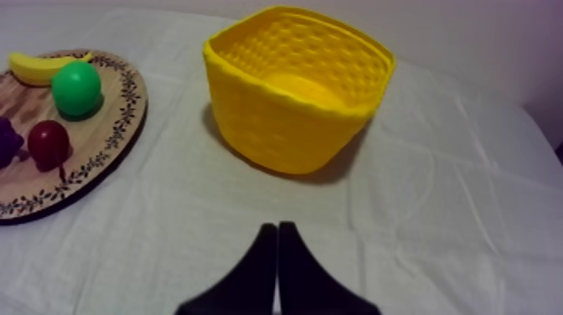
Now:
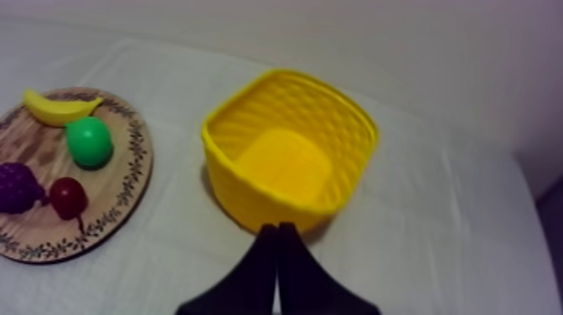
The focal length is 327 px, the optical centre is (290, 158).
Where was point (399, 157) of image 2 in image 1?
[413, 102]
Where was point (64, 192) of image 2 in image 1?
[44, 134]
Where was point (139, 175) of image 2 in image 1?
[131, 118]
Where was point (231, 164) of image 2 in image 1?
[239, 72]
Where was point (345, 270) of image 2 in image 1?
[379, 209]
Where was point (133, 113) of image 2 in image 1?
[126, 65]
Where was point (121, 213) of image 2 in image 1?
[110, 156]
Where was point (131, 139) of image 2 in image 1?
[123, 87]
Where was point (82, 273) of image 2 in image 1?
[61, 229]
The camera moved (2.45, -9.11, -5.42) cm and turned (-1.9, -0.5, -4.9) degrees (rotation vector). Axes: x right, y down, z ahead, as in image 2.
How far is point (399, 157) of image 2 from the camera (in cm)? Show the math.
Same point in image 1: (413, 102)
Lens distortion: too large to triangulate
Estimated depth ≈ 56.5 cm
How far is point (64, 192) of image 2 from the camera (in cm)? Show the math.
Same point in image 1: (44, 134)
Lens distortion: too large to triangulate
Estimated depth ≈ 30.6 cm
